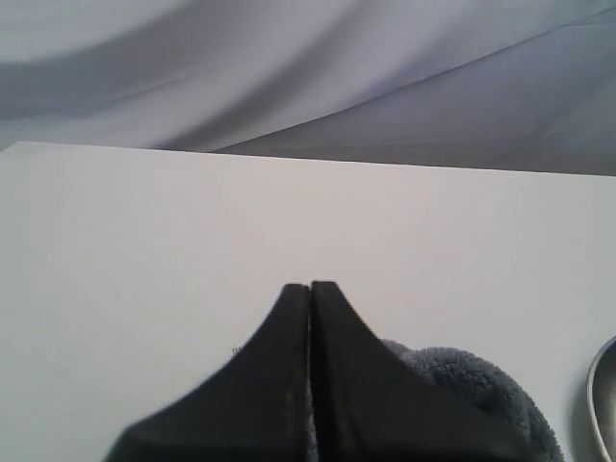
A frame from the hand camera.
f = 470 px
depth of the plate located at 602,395 12.6 inches
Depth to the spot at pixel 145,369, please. 13.6 inches
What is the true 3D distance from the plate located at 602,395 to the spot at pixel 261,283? 10.7 inches
